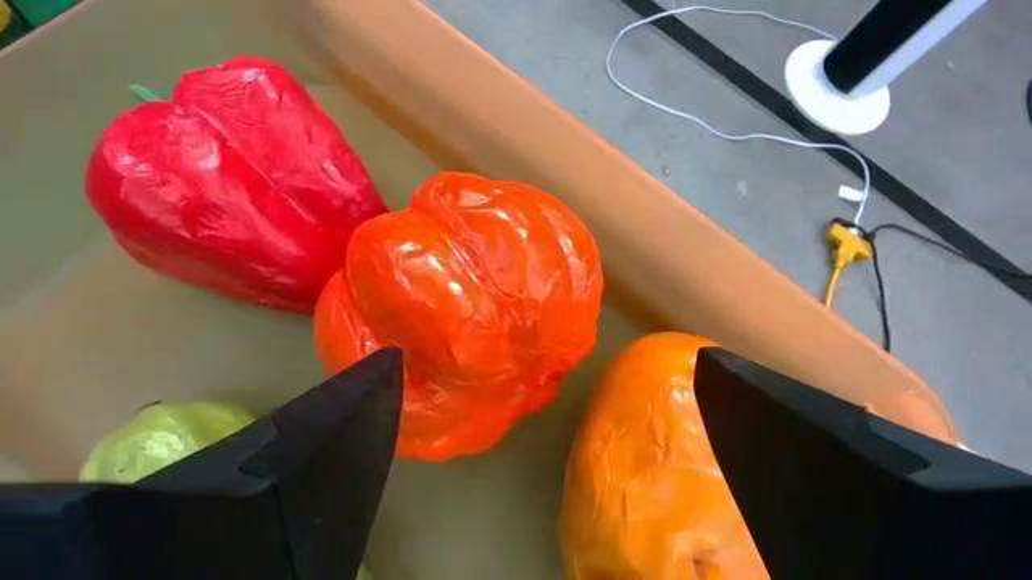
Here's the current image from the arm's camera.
Prompt: how wide the orange-red pepper at (468, 306) is?
Response: 58 mm

Prompt: If I'm looking through this camera, how far away is the red pepper at (226, 178)?
Response: 132 mm

Prompt: Taking depth into account, what's the distance between the red pepper at (226, 178) and the orange-red pepper at (468, 306)?
Response: 72 mm

